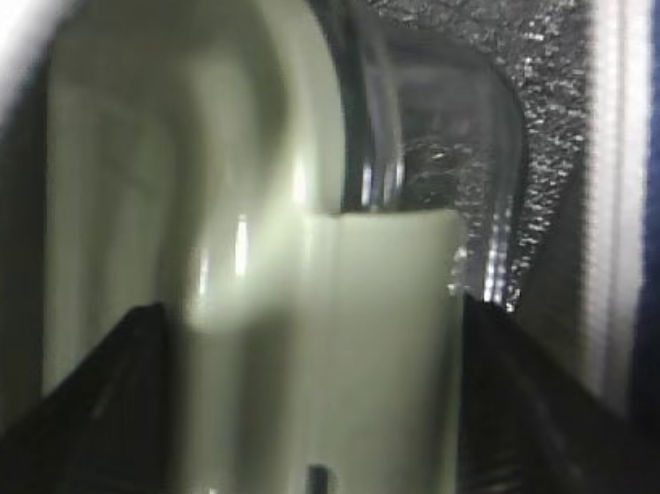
the spot at pixel (104,417) camera depth:
8.8 cm
depth reading for the spot at pixel (116,397):
9.2 cm
depth reading for the spot at pixel (391,249):
9.8 cm
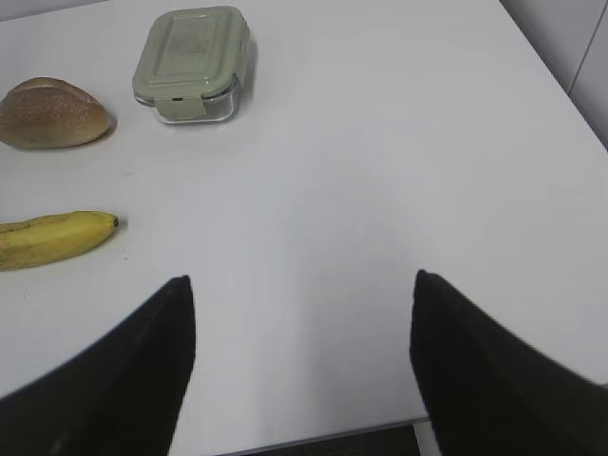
the lunch box at (192,63) camera depth:
44.9 cm
depth reading for the spot at pixel (202,100):
43.8 cm
depth reading for the spot at pixel (141,281):
38.2 cm
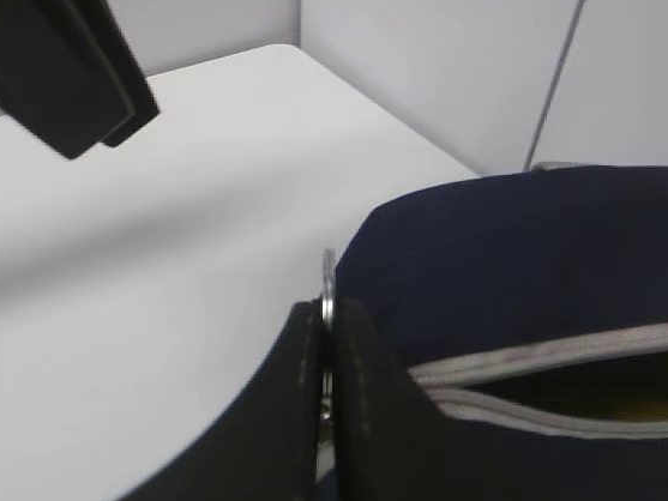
the spot at pixel (312,18) camera depth:
73.3 cm
depth reading for the spot at pixel (2,356):
40.6 cm
depth reading for the spot at pixel (531,157):
50.6 cm
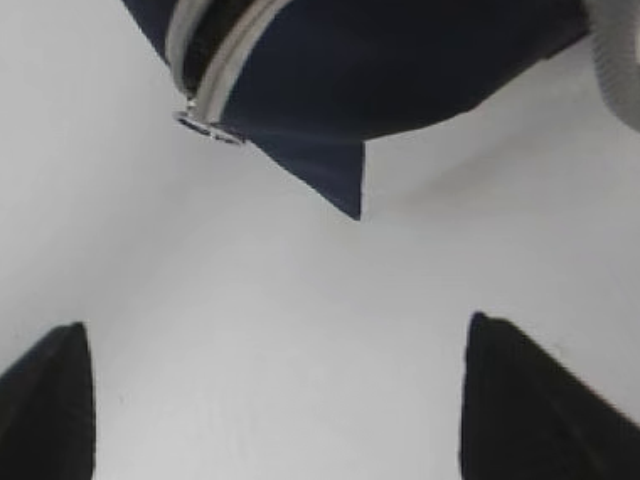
the spot at pixel (51,112) camera depth:
38.2 cm
depth reading for the spot at pixel (497,314):
37.1 cm
depth reading for the spot at pixel (24,309):
37.3 cm
